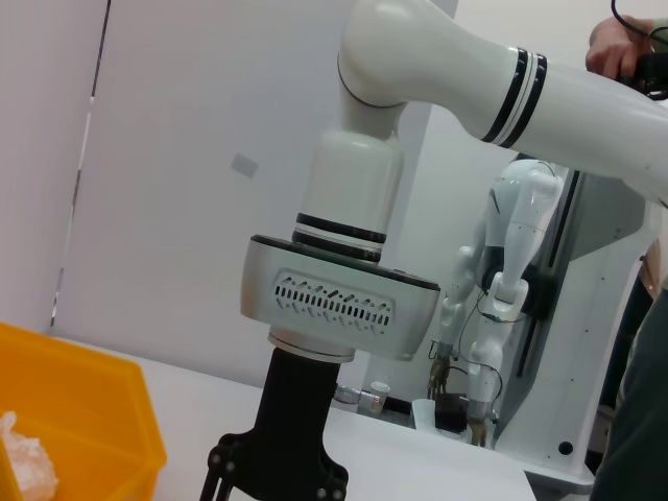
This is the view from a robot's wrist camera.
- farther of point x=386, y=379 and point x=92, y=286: Point x=386, y=379.
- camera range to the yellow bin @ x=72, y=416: 0.449 m.
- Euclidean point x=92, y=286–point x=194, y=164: 0.202 m.
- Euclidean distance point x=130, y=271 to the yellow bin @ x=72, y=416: 0.366 m.
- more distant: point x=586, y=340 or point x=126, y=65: Point x=586, y=340.
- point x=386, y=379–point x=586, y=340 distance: 1.090 m.
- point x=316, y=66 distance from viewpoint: 0.754 m.
